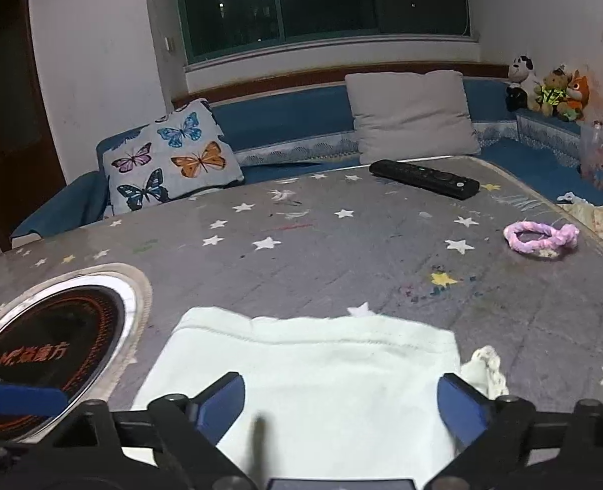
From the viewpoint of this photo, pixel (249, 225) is 0.445 m away.
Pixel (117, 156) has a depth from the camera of 1.628 m.
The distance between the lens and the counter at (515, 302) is 0.245 m.
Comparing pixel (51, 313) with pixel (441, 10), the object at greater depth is pixel (441, 10).
